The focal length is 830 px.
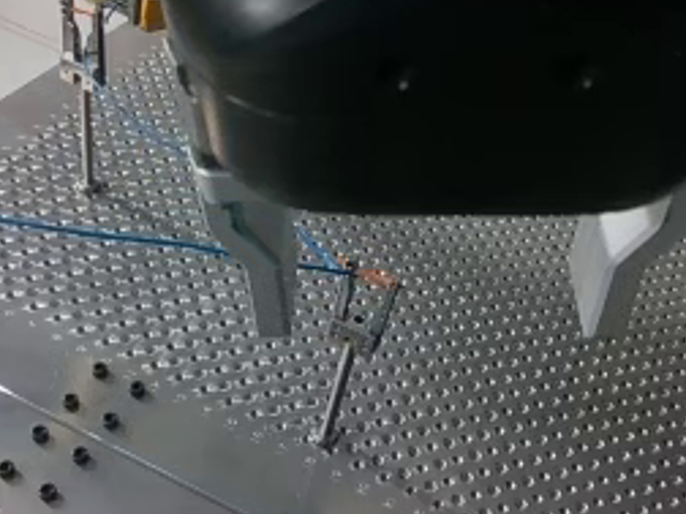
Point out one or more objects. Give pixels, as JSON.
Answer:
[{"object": "small metal clip", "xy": [371, 305]}]

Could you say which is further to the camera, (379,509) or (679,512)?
(679,512)

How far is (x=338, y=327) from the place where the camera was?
19.25 inches

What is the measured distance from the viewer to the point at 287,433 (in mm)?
569

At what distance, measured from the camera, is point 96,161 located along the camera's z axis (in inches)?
28.87

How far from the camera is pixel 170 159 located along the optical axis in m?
0.756

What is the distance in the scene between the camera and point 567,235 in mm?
784

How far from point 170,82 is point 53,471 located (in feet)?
1.460

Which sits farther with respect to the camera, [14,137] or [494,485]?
[14,137]

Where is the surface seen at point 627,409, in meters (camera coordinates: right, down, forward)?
(0.222, 0.119, 0.639)

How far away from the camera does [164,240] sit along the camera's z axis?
2.161 ft

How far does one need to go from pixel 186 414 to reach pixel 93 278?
142 mm

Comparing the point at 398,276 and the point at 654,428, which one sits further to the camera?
the point at 398,276

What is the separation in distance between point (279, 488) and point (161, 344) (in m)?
0.142

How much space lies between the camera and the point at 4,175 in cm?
70.0

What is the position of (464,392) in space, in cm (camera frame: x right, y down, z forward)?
(9.2, 10.3, 62.2)

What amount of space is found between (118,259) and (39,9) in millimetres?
1558

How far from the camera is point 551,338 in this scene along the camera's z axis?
0.680 metres
